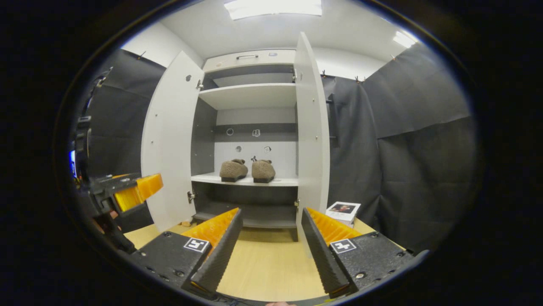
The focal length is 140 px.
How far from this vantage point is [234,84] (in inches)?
28.15

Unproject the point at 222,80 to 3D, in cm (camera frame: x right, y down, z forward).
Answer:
(-29.6, -51.1, 65.0)

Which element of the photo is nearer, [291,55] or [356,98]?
[291,55]

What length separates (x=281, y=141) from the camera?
0.765 meters

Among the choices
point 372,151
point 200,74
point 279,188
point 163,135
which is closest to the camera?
point 163,135

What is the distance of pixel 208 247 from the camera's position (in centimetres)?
6.2

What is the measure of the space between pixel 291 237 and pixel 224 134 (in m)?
0.744

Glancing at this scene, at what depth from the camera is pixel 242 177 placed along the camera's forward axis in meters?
0.559

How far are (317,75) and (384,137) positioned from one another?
1.004 meters

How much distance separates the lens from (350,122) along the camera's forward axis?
0.998 meters

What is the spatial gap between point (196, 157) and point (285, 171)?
0.483 m

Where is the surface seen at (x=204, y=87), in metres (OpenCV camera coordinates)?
(-0.356, -0.406, 0.558)

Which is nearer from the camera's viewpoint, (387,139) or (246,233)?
(246,233)

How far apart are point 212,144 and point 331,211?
801 millimetres

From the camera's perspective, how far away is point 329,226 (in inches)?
3.90

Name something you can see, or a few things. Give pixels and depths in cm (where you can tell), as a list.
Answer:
- wooden floor (263,263)
- book (343,210): 59.9 cm

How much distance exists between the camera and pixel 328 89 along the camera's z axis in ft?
3.372

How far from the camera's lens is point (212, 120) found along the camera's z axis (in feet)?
2.407
